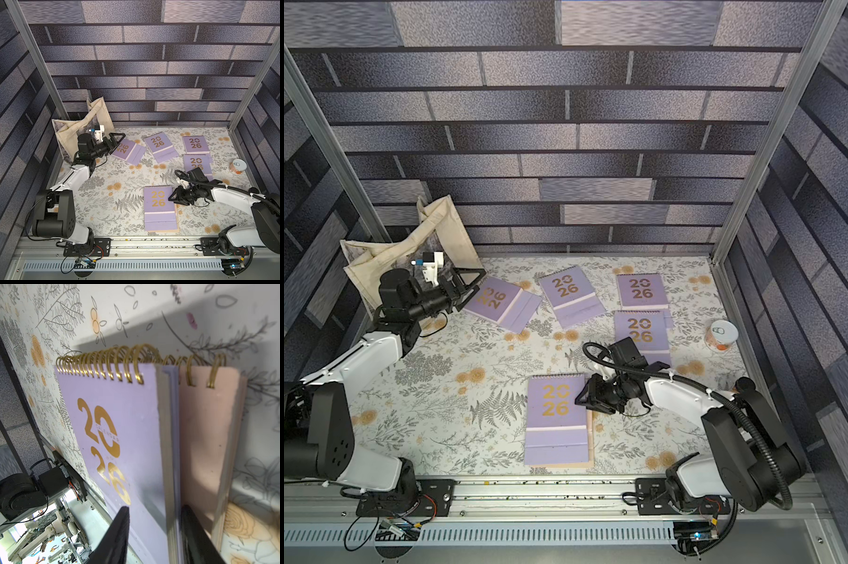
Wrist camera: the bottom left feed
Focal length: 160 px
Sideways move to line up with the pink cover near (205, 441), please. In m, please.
Right 0.024 metres.
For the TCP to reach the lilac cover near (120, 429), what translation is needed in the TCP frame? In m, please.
Left 0.019 metres, up 0.045 metres, forward 0.018 metres.
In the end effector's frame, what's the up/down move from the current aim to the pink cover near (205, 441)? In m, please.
Up 0.049 metres.
